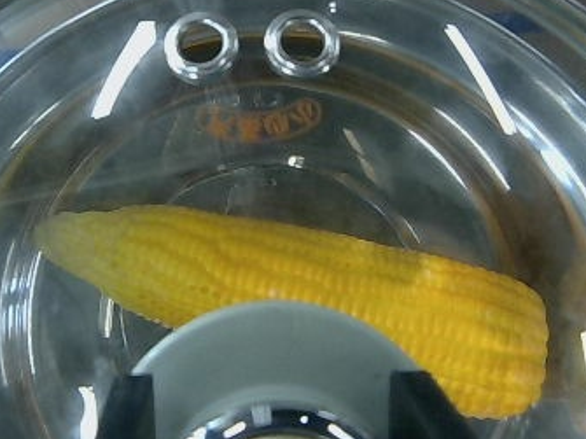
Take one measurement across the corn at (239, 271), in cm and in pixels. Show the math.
Actual size ~ 17.0 cm
Opposite edges: (52, 217), (544, 361)
Apparent size = sqrt((544 - 52)**2 + (361 - 217)**2) = 513 px
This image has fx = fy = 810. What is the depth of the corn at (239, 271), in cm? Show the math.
Distance = focal length * actual size / apparent size = 810 * 17.0 / 513 = 26.8 cm
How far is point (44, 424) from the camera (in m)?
0.274
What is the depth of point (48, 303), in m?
0.279
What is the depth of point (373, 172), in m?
0.299
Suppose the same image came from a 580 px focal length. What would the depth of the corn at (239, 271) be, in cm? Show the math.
Distance = focal length * actual size / apparent size = 580 * 17.0 / 513 = 19.2 cm
